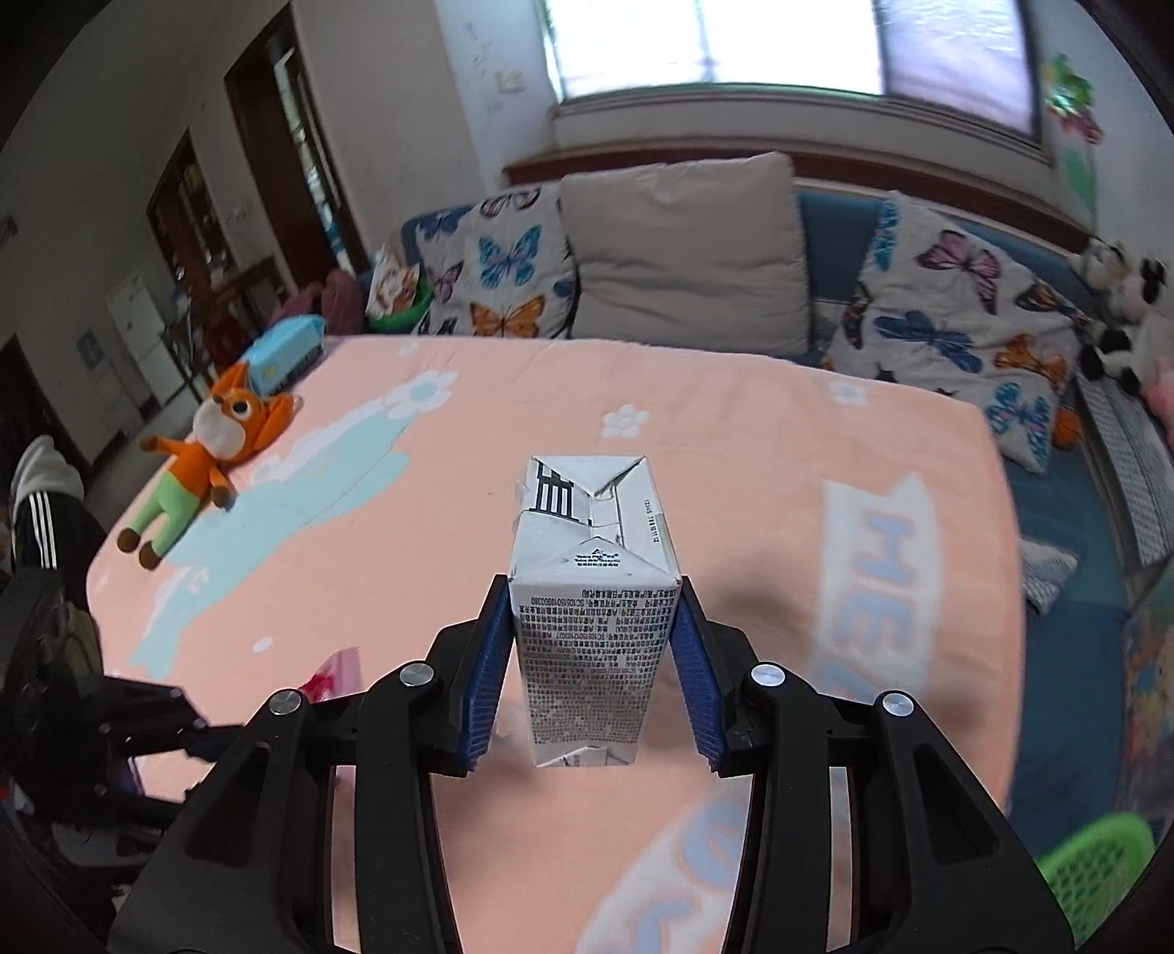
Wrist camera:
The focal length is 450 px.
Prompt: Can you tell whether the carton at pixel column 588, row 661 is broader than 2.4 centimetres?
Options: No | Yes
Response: Yes

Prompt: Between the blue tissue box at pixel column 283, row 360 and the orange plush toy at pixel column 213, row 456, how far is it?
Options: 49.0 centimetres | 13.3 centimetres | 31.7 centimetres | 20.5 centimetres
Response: 20.5 centimetres

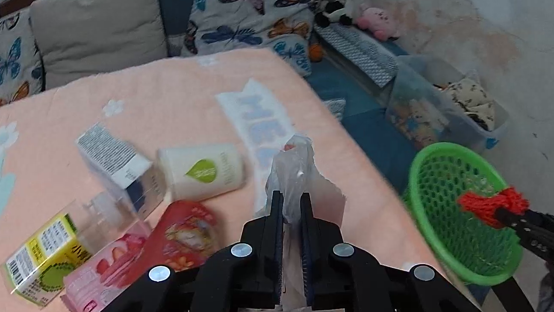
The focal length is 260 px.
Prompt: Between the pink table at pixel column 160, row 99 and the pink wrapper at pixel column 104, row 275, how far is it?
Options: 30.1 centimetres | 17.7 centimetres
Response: 30.1 centimetres

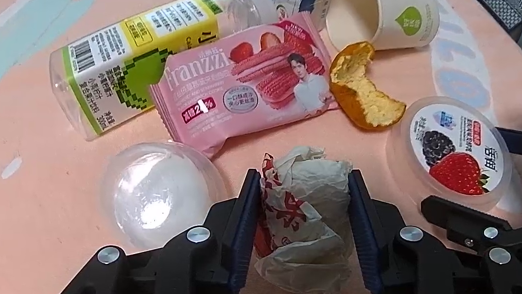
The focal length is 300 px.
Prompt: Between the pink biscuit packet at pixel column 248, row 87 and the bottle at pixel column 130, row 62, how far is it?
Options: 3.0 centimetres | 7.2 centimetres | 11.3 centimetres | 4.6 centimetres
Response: 7.2 centimetres

